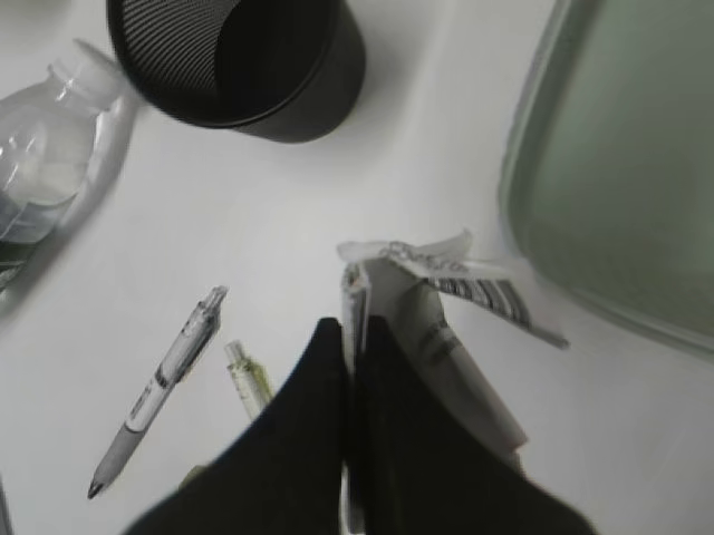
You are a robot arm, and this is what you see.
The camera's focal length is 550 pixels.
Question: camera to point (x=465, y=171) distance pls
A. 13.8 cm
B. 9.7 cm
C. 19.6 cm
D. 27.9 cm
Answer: D

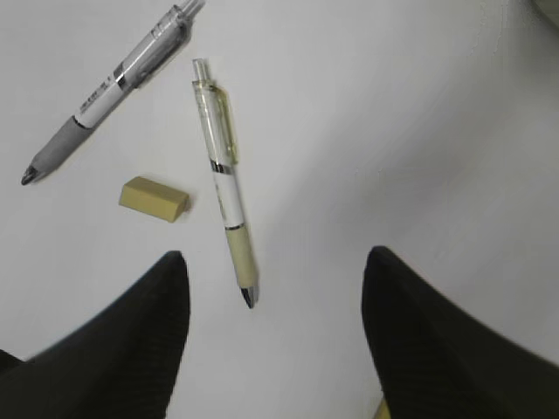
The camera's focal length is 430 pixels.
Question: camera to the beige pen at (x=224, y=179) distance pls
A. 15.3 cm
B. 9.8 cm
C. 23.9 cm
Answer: C

